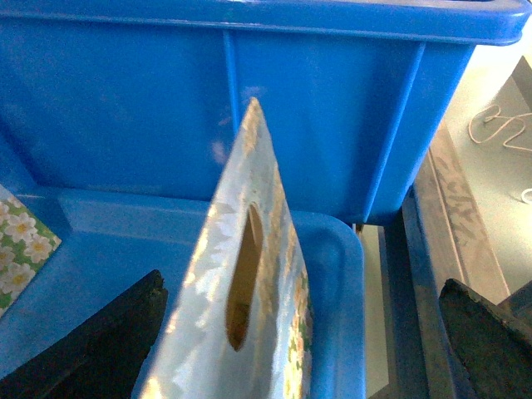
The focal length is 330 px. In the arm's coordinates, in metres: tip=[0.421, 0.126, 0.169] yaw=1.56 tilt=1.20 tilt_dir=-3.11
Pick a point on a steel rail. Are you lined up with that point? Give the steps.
Steel rail: at (453, 250)
Going straight down, the gripper lands at: (308, 363)
Gap right in the image ≈ 0.102 m
Gap up in the image ≈ 0.074 m
Image right, in the arm's axes = (cos(yaw), sin(yaw)) = (cos(1.56), sin(1.56)) = (0.011, 1.000)
Image up, in the arm's axes = (-sin(yaw), cos(yaw)) = (-1.000, 0.011)
Move = gap right × image right + gap up × image up = 0.102 × (0.011, 1.000) + 0.074 × (-1.000, 0.011) = (-0.073, 0.103) m
Goal = tip + move = (0.421, 0.126) + (-0.073, 0.103) = (0.348, 0.229) m
Distance to move = √((-0.073)² + 0.103²) = 0.126 m
Lined up (within 0.02 m)? 0.126 ≥ 0.02, so no
